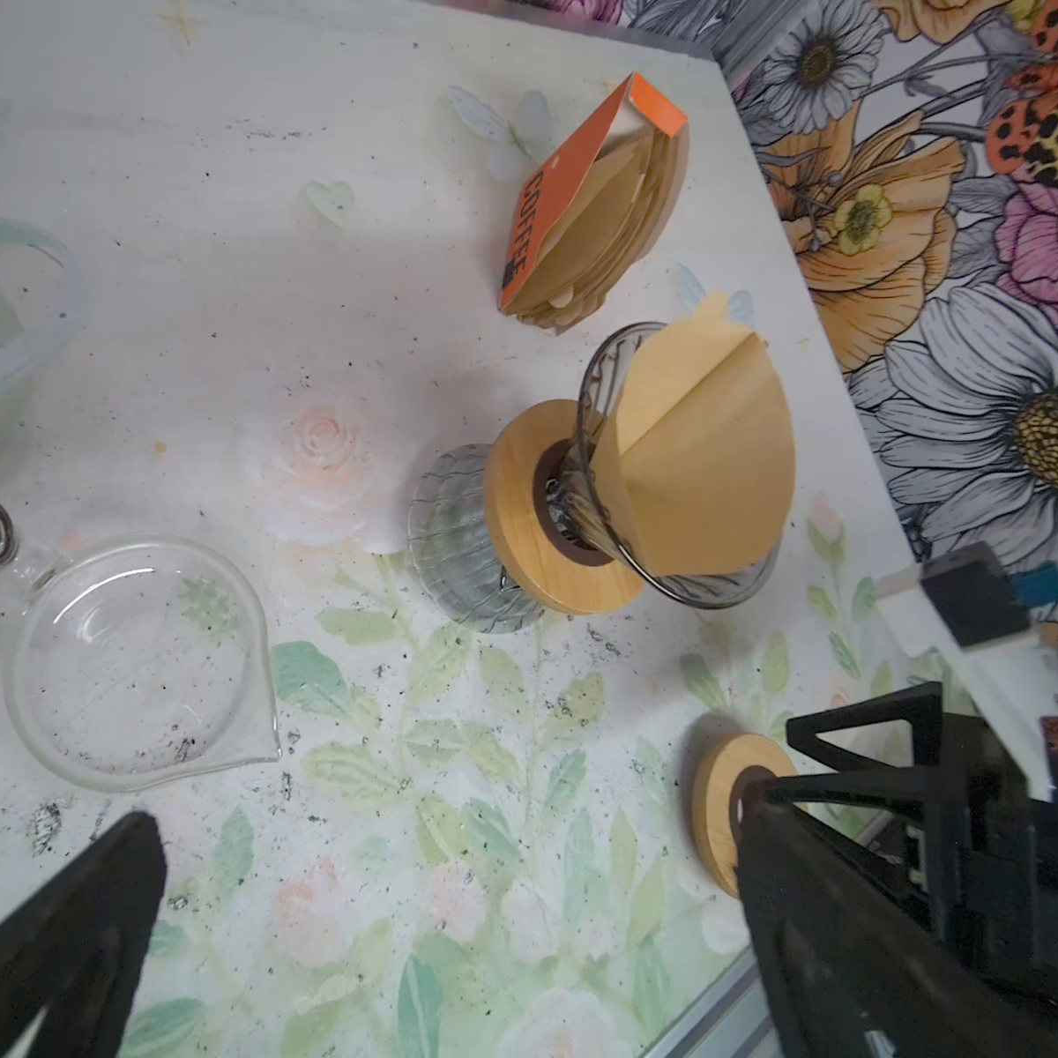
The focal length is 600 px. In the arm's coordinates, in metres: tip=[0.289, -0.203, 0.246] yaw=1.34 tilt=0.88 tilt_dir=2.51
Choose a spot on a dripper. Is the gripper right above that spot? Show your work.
Dripper: pixel (544, 540)
Spot straight below the gripper: (245, 765)
Offset right in the picture: about 0.107 m
Offset up in the picture: about 0.092 m
Picture right, in the arm's axes = (cos(yaw), sin(yaw)) = (cos(1.34), sin(1.34)) = (0.229, 0.973)
Picture up, in the arm's axes = (-sin(yaw), cos(yaw)) = (-0.973, 0.229)
Move = offset right * picture right + offset up * picture up = 0.107 * (0.229, 0.973) + 0.092 * (-0.973, 0.229) = (-0.065, 0.125) m
Target = tip + move = (0.289, -0.203) + (-0.065, 0.125) = (0.224, -0.078) m
Length of the move = sqrt((-0.065)^2 + 0.125^2) = 0.141 m
Lined up (within 0.02 m)? 0.141 >= 0.02, so no
